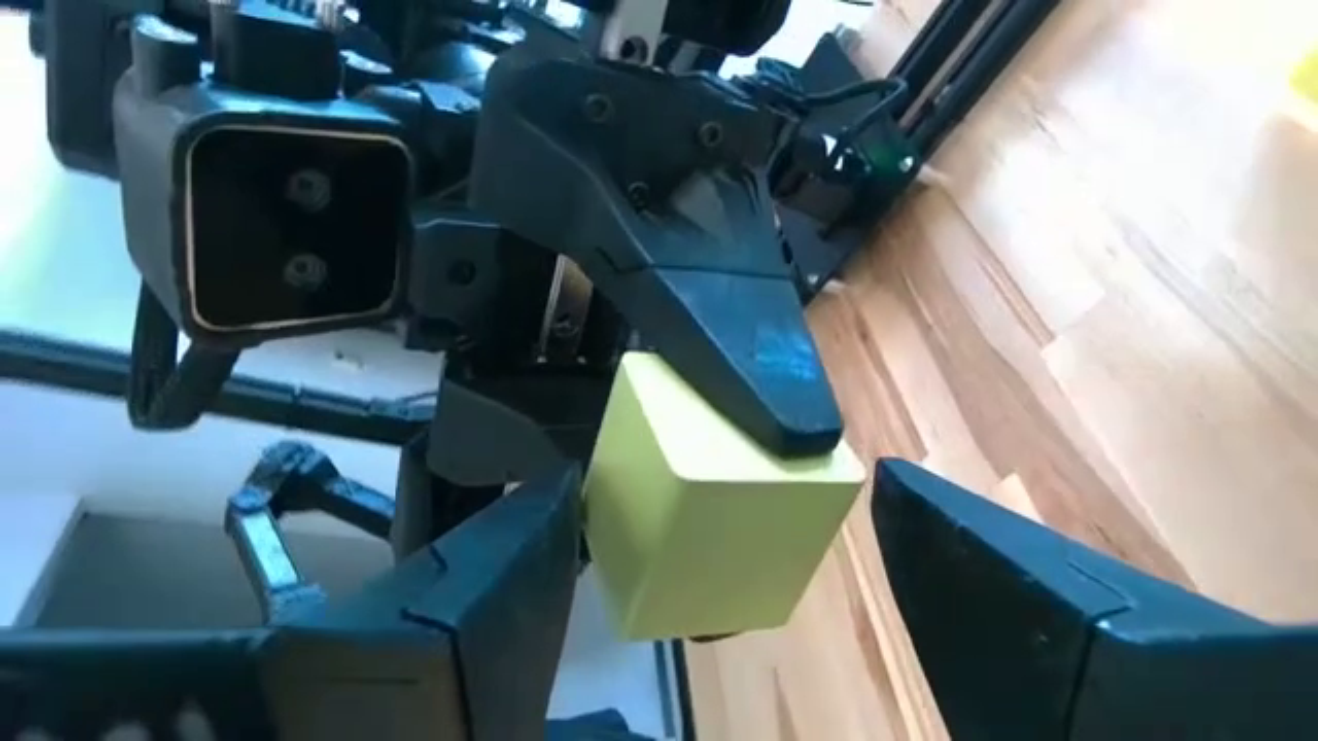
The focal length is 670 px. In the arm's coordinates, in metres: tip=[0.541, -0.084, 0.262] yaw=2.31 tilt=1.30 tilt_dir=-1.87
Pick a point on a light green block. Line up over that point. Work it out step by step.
Light green block: at (715, 517)
Where the gripper would land: (737, 487)
Offset right in the picture ≈ 0.012 m, after correcting for the viewing angle (in raw pixels, the point is left of the landing spot)
Offset up in the picture ≈ -0.012 m
Picture right, in the arm's axes = (cos(yaw), sin(yaw)) = (cos(2.31), sin(2.31)) = (-0.674, 0.739)
Picture up, in the arm's axes = (-sin(yaw), cos(yaw)) = (-0.739, -0.674)
Move = offset right · picture right + offset up · picture up = 0.012 · (-0.674, 0.739) + (-0.012) · (-0.739, -0.674) = (0.001, 0.017) m
Target = tip + move = (0.541, -0.084) + (0.001, 0.017) = (0.542, -0.067) m
Length of the move = √(0.001² + 0.017²) = 0.017 m
Lined up before the move (within 0.02 m)? 0.017 < 0.02, so yes
